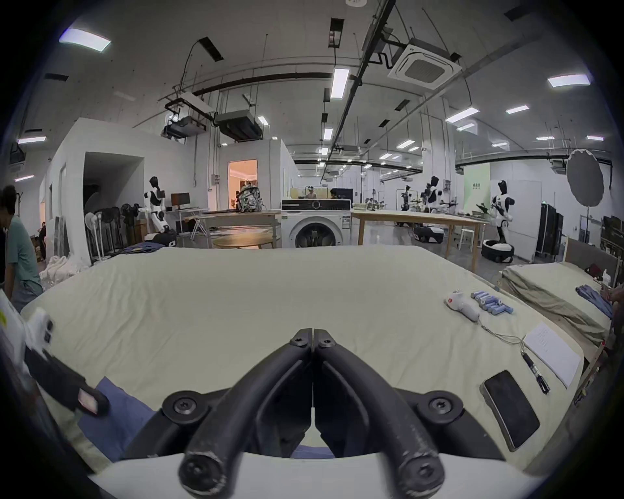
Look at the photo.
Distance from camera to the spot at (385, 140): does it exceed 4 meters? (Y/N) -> Y
